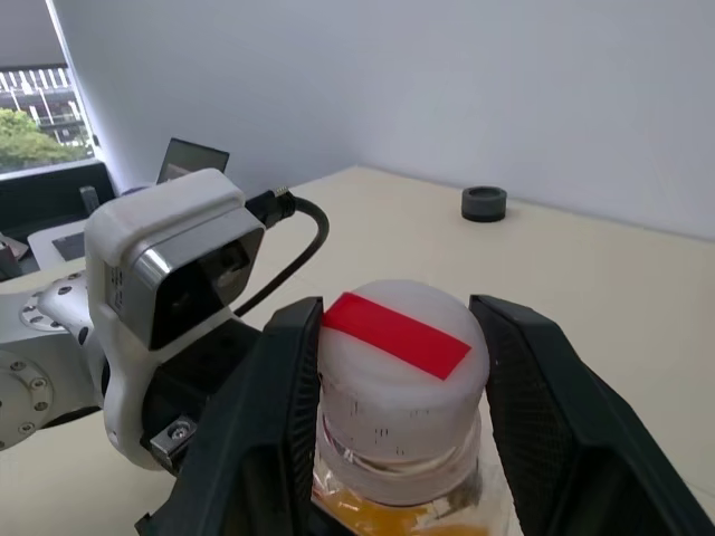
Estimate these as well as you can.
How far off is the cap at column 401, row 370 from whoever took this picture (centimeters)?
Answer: about 8.3 cm
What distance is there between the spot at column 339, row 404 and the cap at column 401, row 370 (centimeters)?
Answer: about 1.5 cm
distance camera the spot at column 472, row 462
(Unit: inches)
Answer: about 4.0 in
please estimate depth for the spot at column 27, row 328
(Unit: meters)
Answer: about 0.182 m
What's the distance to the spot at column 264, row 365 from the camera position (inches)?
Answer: about 2.7 in
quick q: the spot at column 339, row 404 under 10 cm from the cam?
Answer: yes
